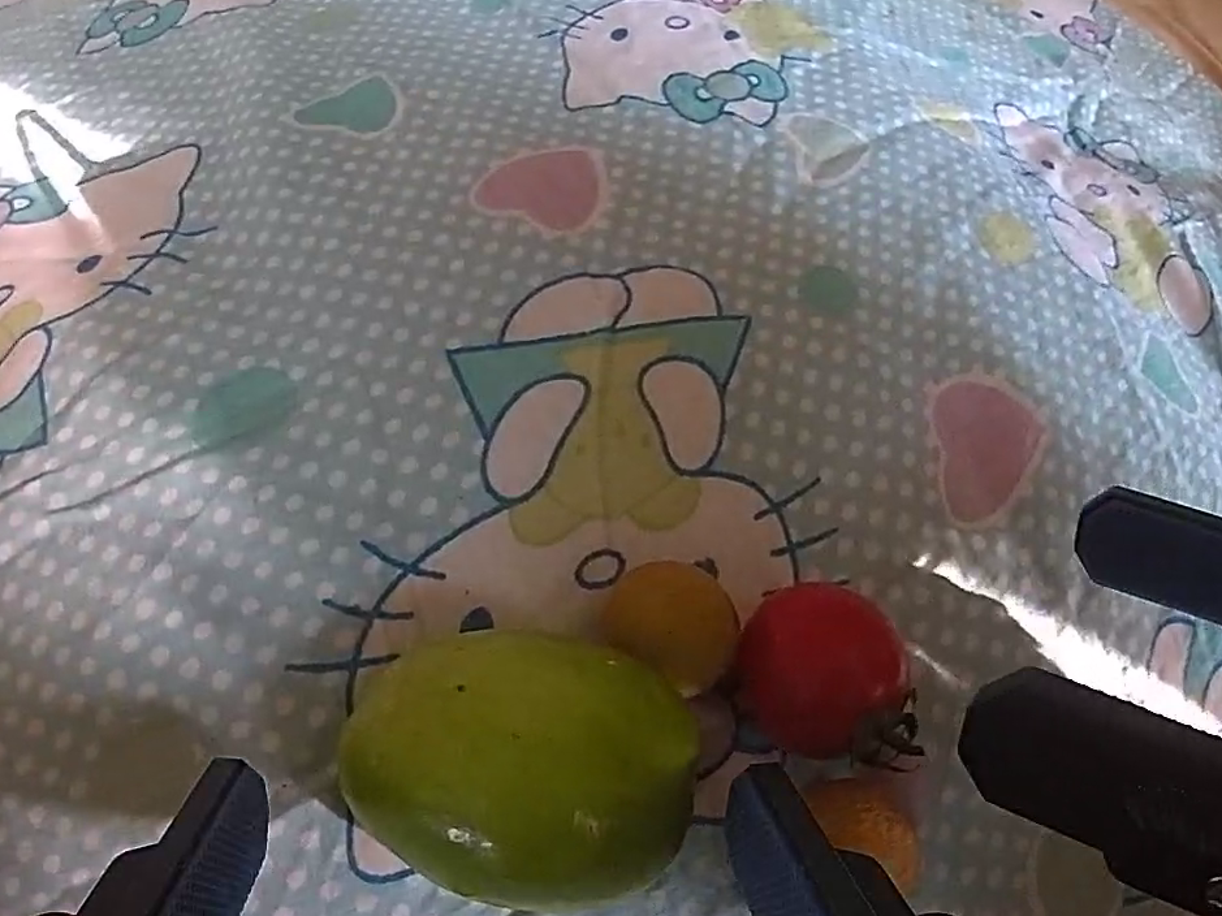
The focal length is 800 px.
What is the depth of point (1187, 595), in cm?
10.4
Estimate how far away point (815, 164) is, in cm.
18.4
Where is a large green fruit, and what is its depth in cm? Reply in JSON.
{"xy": [522, 773], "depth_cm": 10.3}
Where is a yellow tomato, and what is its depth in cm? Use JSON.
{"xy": [672, 623], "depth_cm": 12.9}
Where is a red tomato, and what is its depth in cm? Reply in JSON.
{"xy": [821, 669], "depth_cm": 11.9}
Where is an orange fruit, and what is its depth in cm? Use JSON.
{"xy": [886, 825], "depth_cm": 11.2}
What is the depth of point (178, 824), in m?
0.094
